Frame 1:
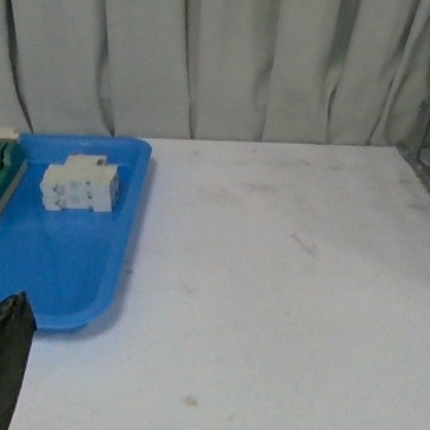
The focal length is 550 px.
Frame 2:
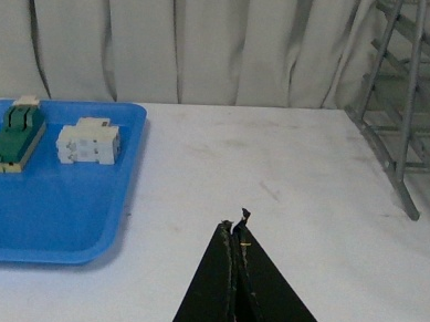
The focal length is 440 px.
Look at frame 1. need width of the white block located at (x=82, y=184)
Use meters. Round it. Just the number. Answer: 0.08
